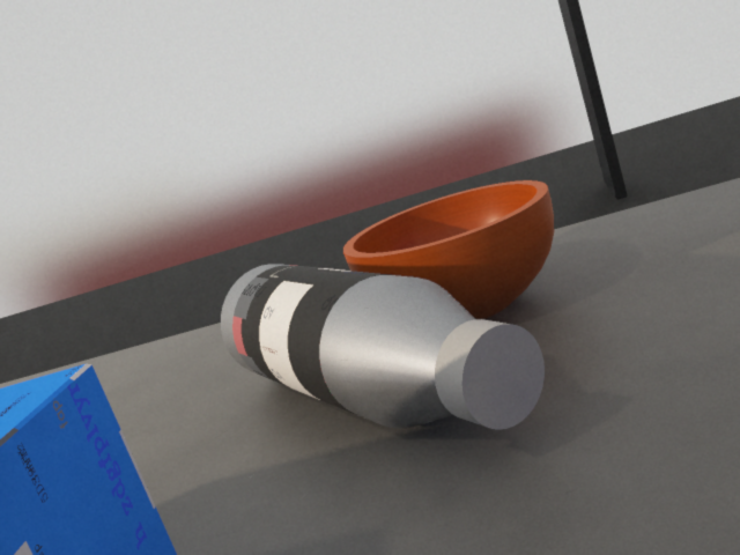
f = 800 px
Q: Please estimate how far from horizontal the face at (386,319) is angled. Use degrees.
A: 35 deg
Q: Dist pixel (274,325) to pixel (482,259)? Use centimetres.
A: 8.6 centimetres
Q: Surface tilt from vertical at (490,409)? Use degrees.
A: 0 deg
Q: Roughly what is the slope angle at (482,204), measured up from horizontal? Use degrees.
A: 86 deg
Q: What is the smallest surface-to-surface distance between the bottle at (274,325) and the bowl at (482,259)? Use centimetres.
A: 0.6 centimetres
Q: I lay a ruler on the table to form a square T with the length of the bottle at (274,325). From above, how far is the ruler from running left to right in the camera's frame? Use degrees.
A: 28 deg
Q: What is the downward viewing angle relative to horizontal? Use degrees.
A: 14 deg
